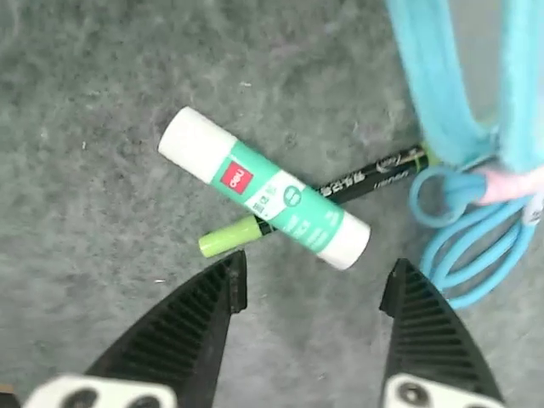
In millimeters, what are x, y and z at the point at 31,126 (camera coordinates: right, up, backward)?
(-91, 29, -141)

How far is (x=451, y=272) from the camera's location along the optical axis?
0.189m

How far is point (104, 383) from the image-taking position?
0.243 ft

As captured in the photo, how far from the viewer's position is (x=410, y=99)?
0.530 ft

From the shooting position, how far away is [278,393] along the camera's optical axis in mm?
189

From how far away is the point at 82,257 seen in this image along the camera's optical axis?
15.6 centimetres

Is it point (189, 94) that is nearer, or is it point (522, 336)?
point (189, 94)

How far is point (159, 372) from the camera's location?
0.267 ft

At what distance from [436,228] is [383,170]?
41mm

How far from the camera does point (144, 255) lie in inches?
6.30

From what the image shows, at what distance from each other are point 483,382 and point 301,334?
0.364 ft

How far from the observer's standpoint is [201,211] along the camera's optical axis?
6.27 inches

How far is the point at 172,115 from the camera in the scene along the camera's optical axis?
0.483ft

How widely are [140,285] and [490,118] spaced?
0.168 meters

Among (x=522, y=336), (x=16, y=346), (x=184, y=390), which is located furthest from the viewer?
(x=522, y=336)

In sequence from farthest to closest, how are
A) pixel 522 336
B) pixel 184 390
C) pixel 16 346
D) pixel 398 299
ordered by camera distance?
1. pixel 522 336
2. pixel 16 346
3. pixel 398 299
4. pixel 184 390

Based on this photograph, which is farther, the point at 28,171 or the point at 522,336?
the point at 522,336

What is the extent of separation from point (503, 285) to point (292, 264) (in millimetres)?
112

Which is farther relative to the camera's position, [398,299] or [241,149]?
[241,149]

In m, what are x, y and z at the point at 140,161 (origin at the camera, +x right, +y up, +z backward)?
(-0.054, 0.017, -0.150)

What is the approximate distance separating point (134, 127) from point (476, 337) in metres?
0.196

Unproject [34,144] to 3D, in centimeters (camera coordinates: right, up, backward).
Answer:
(-9.1, 2.2, -14.2)

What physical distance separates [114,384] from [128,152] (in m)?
0.096
